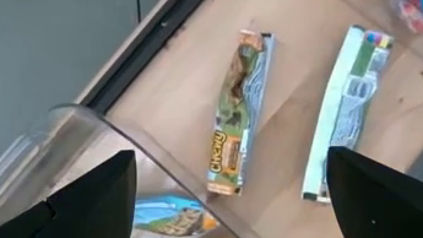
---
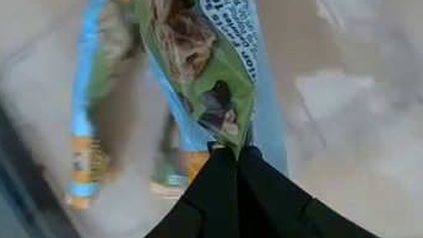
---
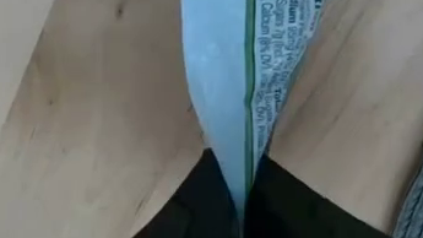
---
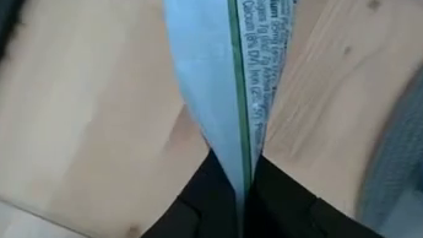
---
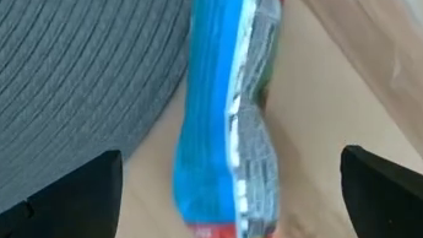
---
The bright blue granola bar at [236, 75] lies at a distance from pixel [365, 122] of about 0.060 m.
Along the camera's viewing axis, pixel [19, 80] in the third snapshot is 0.108 m out.
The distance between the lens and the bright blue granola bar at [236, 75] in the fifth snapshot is 0.120 m.
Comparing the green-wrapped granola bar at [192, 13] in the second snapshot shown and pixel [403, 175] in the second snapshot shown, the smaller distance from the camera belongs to the green-wrapped granola bar at [192, 13] in the second snapshot shown.
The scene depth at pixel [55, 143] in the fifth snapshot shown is 0.152 m.
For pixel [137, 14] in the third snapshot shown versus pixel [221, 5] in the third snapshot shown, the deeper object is pixel [137, 14] in the third snapshot shown.
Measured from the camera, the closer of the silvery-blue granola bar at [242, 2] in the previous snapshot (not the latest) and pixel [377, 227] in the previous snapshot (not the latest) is the silvery-blue granola bar at [242, 2] in the previous snapshot (not the latest).
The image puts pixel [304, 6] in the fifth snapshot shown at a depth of 0.147 m.
